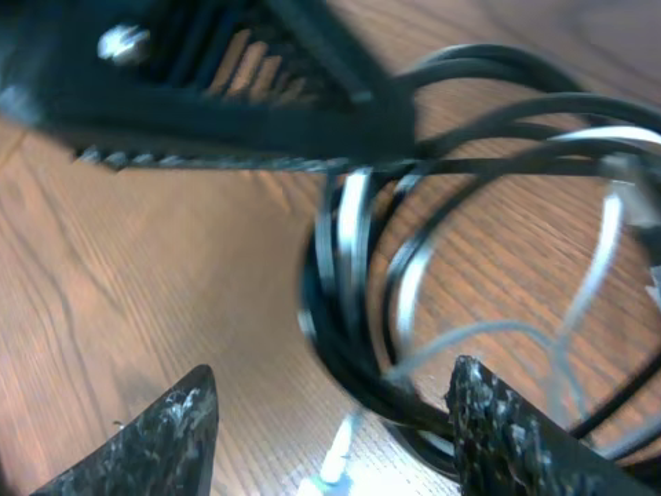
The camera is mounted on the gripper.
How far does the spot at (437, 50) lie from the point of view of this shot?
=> It's roughly 37.7 centimeters from the lens.
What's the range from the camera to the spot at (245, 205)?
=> About 41.3 centimeters from the camera.
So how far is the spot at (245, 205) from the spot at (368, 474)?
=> It comes to 24.6 centimeters.
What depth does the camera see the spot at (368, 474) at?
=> I'd say 28.4 centimeters.
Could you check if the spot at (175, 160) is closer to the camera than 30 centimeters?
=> yep
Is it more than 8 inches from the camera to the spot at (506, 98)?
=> yep
